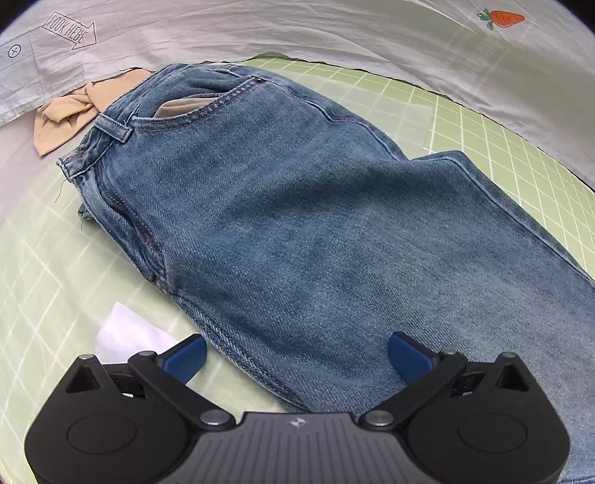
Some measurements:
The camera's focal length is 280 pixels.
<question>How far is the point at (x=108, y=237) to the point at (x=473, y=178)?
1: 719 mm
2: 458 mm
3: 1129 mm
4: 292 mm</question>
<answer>4</answer>
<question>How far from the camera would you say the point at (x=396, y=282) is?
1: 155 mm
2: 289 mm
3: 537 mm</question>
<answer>1</answer>
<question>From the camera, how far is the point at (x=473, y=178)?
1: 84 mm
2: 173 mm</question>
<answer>2</answer>
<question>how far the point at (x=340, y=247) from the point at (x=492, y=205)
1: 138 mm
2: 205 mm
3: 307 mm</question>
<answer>1</answer>
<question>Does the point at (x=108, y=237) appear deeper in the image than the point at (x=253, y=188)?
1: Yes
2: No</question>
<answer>1</answer>
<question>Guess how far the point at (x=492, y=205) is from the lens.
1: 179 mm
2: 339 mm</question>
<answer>1</answer>
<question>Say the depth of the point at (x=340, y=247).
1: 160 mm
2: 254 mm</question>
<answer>1</answer>
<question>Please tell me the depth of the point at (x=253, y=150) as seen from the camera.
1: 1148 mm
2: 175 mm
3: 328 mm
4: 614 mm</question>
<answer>2</answer>
